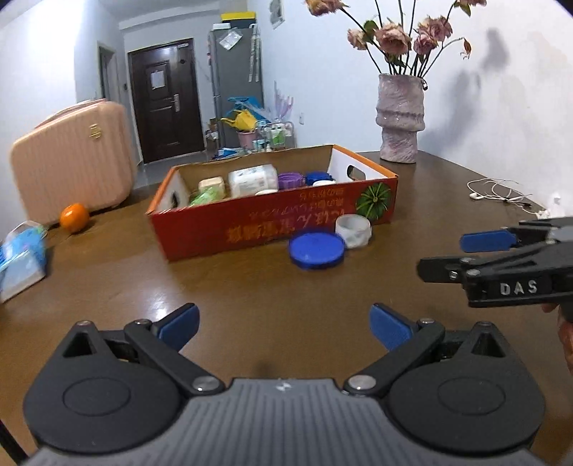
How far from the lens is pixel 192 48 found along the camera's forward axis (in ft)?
11.437

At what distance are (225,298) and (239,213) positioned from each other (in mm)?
102

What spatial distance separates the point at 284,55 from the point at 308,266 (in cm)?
223.7

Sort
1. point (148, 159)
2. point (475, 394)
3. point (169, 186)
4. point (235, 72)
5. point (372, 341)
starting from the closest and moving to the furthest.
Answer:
1. point (475, 394)
2. point (372, 341)
3. point (169, 186)
4. point (235, 72)
5. point (148, 159)

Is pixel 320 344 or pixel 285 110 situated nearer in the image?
pixel 320 344

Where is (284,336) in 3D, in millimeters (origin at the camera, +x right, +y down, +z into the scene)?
(-1, 84, 220)

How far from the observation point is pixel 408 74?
540mm

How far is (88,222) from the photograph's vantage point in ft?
1.507

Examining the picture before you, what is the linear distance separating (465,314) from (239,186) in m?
0.392

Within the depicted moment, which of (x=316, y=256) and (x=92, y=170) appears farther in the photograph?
(x=92, y=170)

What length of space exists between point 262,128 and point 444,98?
5.788 ft

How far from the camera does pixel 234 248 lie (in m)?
0.336

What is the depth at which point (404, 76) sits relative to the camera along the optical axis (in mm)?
521

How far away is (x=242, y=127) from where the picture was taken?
8.379ft

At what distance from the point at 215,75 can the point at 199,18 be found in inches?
84.08

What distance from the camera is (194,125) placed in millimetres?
4206

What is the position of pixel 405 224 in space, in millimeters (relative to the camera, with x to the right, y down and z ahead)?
(178, -20, 369)

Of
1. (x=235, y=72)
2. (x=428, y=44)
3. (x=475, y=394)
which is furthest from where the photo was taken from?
(x=235, y=72)

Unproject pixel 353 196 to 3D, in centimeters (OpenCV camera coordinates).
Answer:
(8.8, -5.4, 33.8)

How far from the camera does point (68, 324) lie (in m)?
0.224

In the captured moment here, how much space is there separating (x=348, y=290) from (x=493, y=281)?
0.159 m

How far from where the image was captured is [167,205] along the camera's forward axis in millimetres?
354
